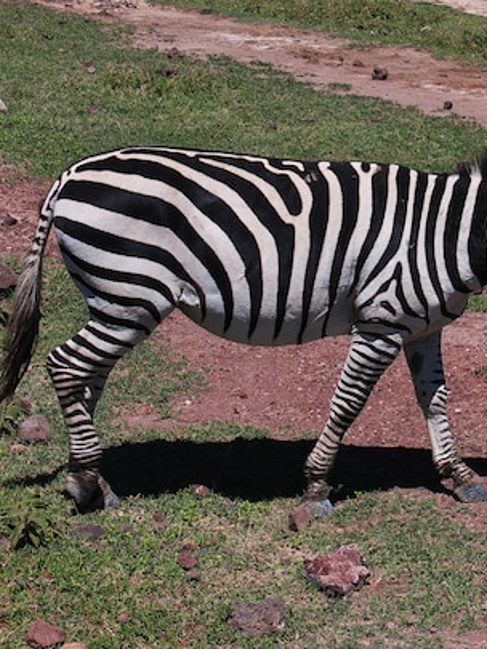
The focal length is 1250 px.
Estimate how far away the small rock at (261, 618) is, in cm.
616.0
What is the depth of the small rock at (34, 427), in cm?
795.7
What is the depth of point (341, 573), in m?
6.500
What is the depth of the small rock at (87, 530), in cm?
687.1
